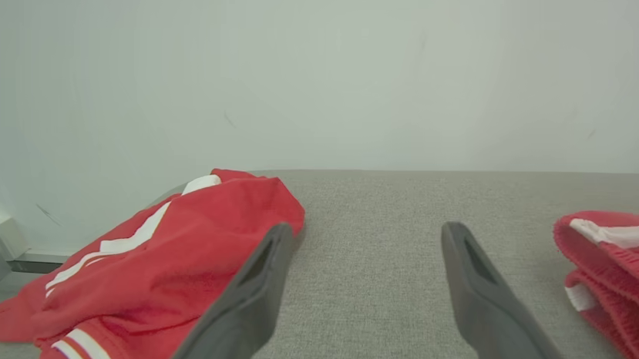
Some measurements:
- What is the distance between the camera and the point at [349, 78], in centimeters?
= 61.2
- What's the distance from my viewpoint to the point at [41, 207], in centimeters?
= 87.1
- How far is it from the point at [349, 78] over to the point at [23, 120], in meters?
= 0.641
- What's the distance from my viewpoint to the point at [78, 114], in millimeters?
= 754
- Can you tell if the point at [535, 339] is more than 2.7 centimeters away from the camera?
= yes
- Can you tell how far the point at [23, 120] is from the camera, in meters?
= 0.788
